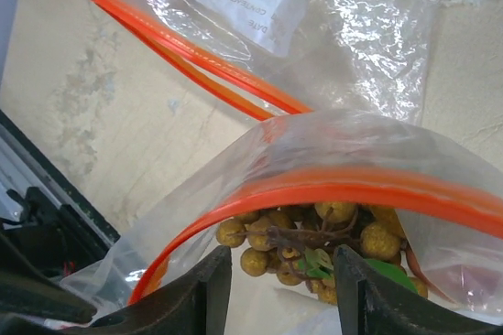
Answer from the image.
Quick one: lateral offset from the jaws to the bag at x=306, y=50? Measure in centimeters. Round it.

right 2 cm

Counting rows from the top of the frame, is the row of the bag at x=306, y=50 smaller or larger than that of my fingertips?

smaller

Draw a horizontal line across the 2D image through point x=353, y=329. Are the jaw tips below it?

no

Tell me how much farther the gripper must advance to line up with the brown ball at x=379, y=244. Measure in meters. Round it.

0.04 m

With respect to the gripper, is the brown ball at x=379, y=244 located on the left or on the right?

right

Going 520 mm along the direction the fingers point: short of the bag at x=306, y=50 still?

no

